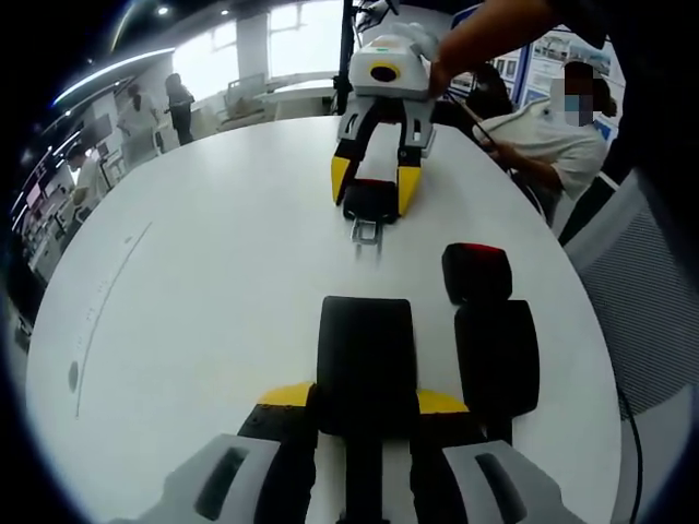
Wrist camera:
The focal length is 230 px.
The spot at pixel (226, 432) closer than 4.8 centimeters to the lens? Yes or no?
No.
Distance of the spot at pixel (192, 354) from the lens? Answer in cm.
12.7
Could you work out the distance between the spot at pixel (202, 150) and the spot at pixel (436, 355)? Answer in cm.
63.5
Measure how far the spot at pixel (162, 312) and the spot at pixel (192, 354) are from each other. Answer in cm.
5.9
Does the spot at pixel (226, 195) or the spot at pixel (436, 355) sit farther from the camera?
spot at pixel (226, 195)
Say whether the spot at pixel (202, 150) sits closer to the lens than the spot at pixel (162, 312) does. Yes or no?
No.
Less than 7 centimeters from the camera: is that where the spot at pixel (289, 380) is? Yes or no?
No.
